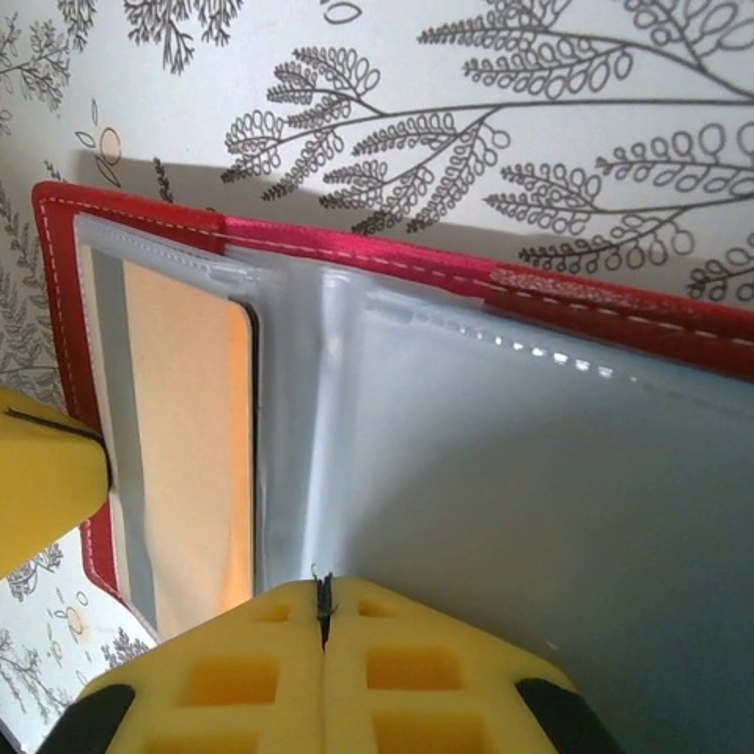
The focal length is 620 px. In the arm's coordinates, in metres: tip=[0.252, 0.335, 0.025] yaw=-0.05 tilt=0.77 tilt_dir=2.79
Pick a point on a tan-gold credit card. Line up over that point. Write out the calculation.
Tan-gold credit card: at (190, 336)
Where the gripper would land: (371, 577)
Error right in the picture ≈ -0.023 m
Error up in the picture ≈ 0.041 m
Picture right, in the arm's axes = (cos(yaw), sin(yaw)) = (cos(-0.05), sin(-0.05)) = (0.999, -0.050)
Picture up, in the arm's axes = (-sin(yaw), cos(yaw)) = (0.050, 0.999)
Move = error right · picture right + error up · picture up = -0.023 · (0.999, -0.050) + 0.041 · (0.050, 0.999) = (-0.021, 0.042) m
Goal = tip + move = (0.252, 0.335) + (-0.021, 0.042) = (0.231, 0.377) m
Distance to move = √((-0.021)² + 0.042²) = 0.047 m
Lined up before the move (within 0.02 m)? 0.047 ≥ 0.02, so no
